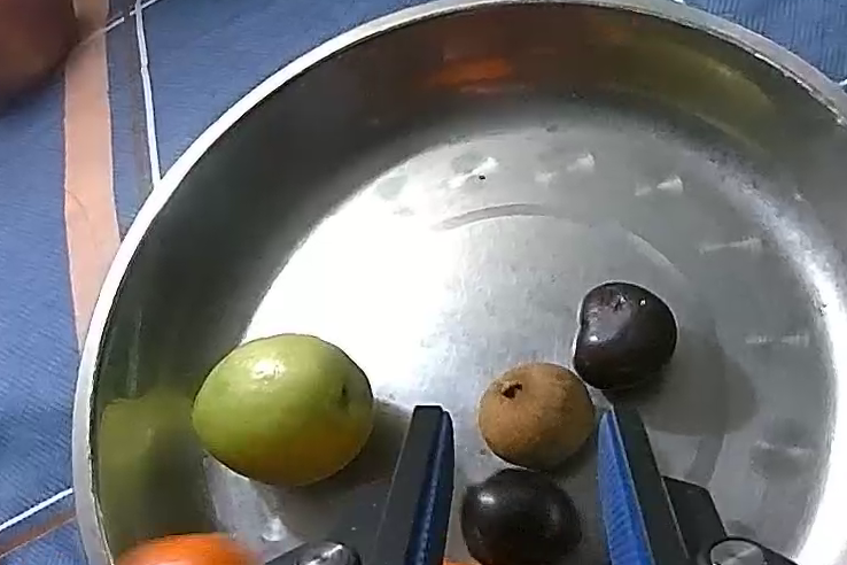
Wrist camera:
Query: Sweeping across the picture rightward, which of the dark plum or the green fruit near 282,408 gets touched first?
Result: the green fruit
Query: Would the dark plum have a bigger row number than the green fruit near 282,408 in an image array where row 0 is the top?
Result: yes
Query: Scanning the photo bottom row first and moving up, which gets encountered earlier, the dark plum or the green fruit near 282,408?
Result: the dark plum
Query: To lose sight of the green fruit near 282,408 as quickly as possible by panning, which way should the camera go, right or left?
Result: right
